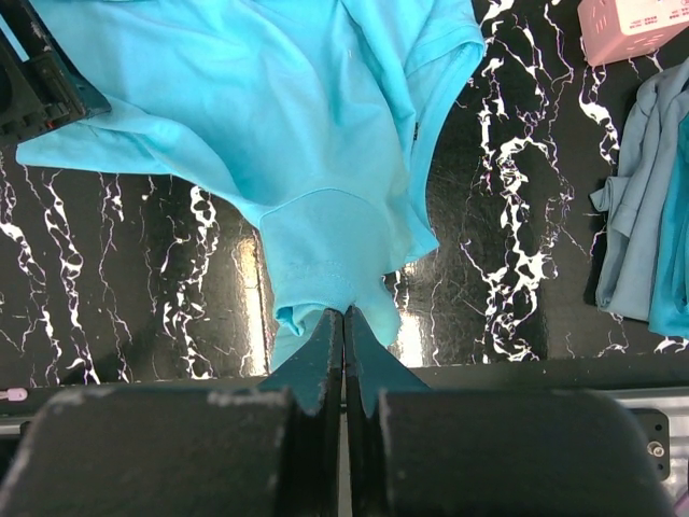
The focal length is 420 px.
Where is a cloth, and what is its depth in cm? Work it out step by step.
Pixel: (632, 196)
Opposite edges: (609, 311), (654, 76)
Span in pixels = √((654 − 609)² + (311 − 76)²) = 239 px
Real span ≈ 21.0 cm
Depth = focal length × real span / span in pixels = 420 × 21.0 / 239 = 36.9 cm
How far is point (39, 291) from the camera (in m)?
0.455
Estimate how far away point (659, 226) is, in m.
0.362
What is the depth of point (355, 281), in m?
0.170
